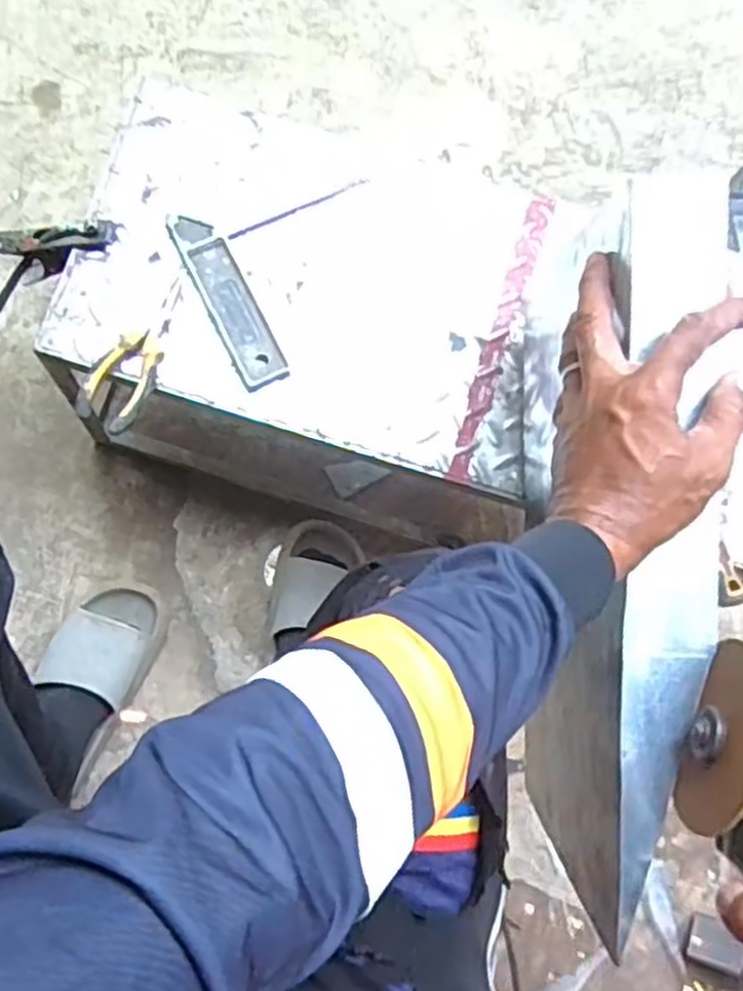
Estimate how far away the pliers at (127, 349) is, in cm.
69.5
